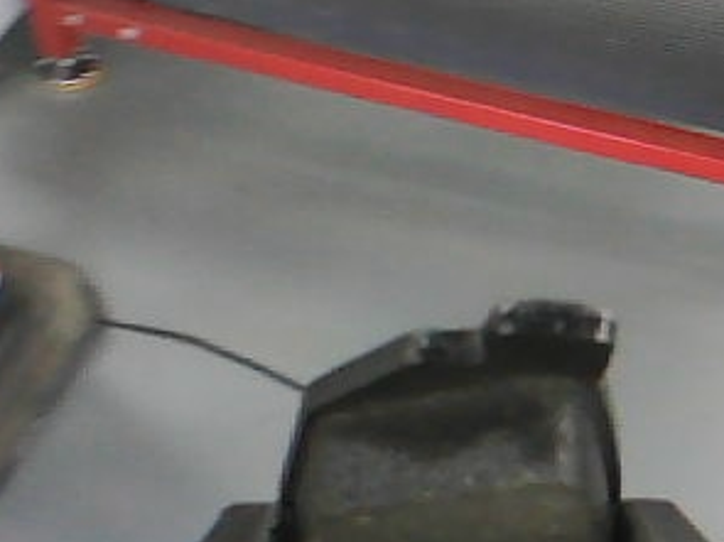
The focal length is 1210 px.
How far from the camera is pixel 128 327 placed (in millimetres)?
1523

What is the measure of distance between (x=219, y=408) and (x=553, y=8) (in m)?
0.907

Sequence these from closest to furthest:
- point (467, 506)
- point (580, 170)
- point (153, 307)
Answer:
point (467, 506)
point (153, 307)
point (580, 170)

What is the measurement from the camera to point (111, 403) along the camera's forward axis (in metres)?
1.449

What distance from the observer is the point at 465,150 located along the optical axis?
1.709 metres

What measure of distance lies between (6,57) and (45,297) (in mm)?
522

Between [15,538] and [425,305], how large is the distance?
1.797 feet

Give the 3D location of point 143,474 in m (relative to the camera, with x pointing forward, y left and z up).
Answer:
(1.383, 0.244, -0.229)

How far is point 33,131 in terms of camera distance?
1.764 meters

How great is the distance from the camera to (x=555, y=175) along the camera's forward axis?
5.482ft

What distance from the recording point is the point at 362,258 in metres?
1.584

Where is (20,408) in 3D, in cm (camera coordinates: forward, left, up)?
(141.1, 38.5, -15.7)

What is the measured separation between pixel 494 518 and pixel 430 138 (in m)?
1.636

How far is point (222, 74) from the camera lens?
6.004 feet

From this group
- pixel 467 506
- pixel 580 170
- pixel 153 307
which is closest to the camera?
pixel 467 506

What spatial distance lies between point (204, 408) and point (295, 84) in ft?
1.906

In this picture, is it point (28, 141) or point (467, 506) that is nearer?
point (467, 506)

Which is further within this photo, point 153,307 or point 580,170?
point 580,170

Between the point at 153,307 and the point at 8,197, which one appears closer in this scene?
the point at 153,307

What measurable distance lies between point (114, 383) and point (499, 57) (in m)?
0.933

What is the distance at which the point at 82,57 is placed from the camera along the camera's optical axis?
1817 mm

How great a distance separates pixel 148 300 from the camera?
1.551 metres

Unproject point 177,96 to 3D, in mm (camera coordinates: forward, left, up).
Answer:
(1801, 267, 255)
